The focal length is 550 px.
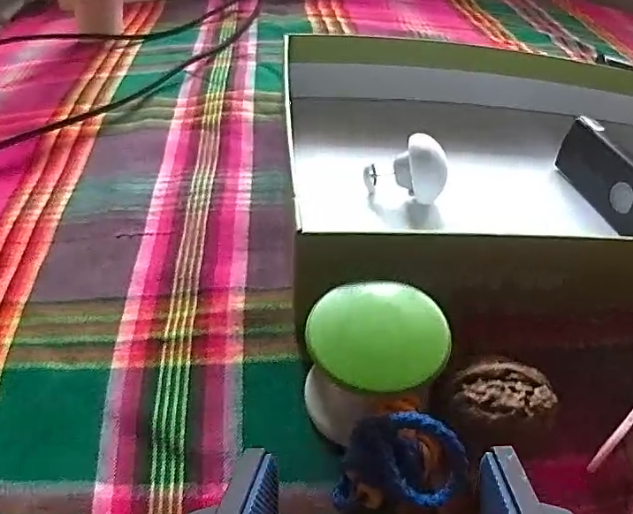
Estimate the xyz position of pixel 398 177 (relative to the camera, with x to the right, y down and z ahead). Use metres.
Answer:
(0.029, -0.029, 0.194)

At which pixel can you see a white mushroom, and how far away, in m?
(423, 163), 0.187 m

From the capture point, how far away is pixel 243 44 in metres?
0.321

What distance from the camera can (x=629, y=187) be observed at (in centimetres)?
19.1

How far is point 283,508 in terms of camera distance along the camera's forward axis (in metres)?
0.120

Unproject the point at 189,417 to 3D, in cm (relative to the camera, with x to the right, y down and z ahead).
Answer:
(-3.4, 4.1, 13.7)

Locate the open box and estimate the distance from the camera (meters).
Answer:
[554, 261], 0.147 meters

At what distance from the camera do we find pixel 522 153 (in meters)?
0.238

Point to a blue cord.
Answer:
(399, 460)

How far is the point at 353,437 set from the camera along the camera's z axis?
0.390ft

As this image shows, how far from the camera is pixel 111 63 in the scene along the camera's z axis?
0.300m

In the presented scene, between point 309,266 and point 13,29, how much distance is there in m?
0.405

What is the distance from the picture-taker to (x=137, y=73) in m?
0.288

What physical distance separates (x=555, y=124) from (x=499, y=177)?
0.073 meters

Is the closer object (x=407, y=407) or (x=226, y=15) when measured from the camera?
(x=407, y=407)

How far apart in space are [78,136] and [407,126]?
0.154 m

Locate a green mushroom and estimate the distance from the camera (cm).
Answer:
(375,341), 12.0 cm

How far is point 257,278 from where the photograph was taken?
0.173 metres

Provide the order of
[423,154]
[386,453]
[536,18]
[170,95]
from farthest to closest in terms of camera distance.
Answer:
[536,18]
[170,95]
[423,154]
[386,453]

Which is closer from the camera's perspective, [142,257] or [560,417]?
[560,417]

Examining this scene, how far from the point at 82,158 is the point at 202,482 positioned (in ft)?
0.531
